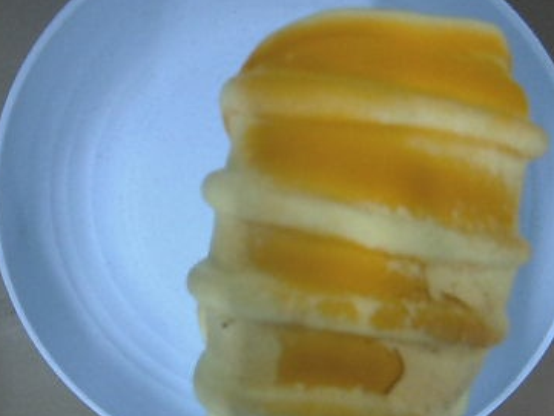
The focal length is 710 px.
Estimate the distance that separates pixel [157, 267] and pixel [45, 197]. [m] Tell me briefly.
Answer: I get 0.049 m.
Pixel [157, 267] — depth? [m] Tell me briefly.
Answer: Close to 0.271 m.
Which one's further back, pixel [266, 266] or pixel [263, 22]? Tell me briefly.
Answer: Pixel [263, 22] is more distant.
